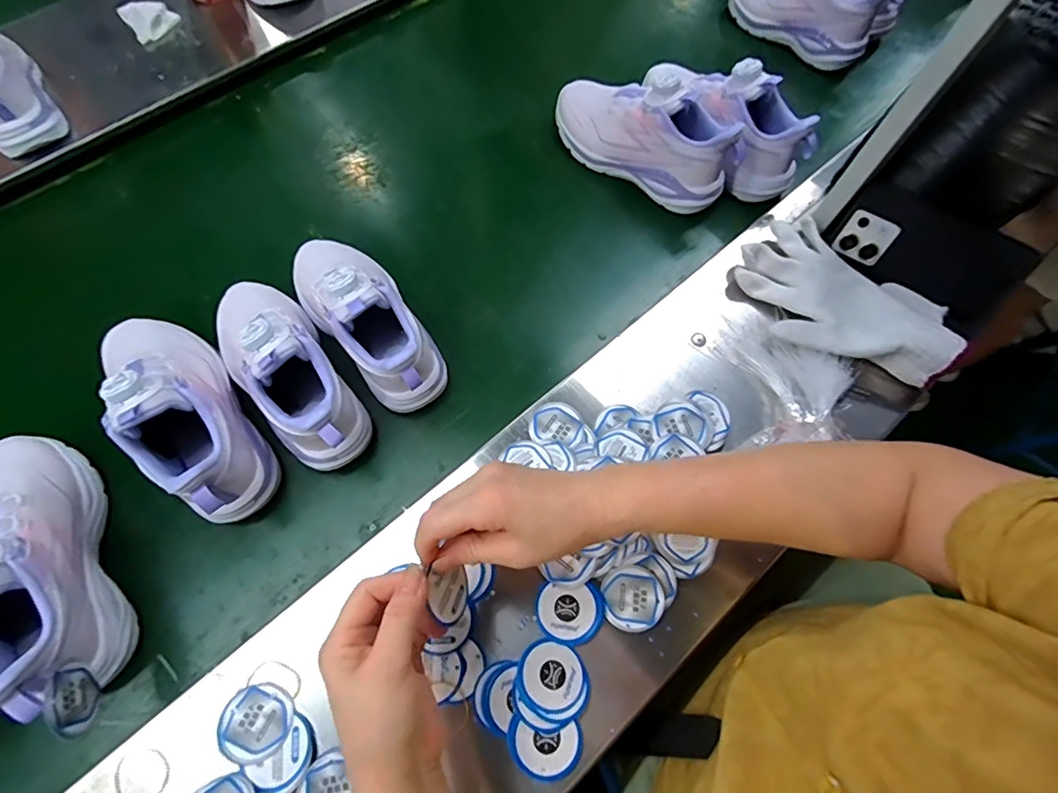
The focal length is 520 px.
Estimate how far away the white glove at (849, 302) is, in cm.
50.6
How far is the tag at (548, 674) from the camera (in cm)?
39.2
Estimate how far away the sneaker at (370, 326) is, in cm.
49.3
